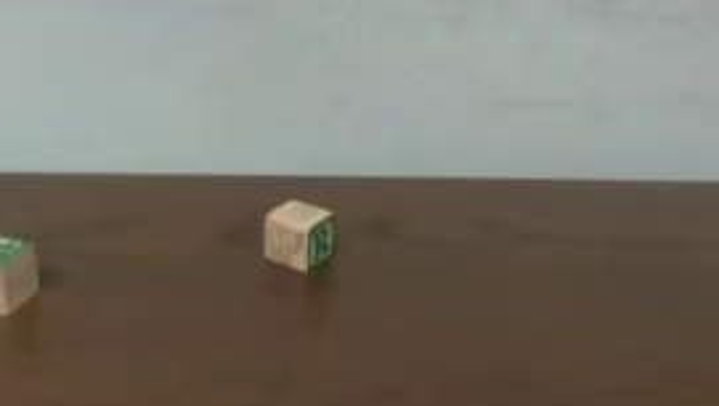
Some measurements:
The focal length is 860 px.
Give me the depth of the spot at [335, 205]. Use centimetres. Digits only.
59.3

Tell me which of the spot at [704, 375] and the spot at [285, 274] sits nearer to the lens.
spot at [704, 375]

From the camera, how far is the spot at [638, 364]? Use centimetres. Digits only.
43.7

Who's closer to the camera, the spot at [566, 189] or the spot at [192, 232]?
spot at [192, 232]

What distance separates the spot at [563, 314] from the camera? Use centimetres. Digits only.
47.7

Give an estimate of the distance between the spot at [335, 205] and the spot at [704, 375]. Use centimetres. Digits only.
26.6

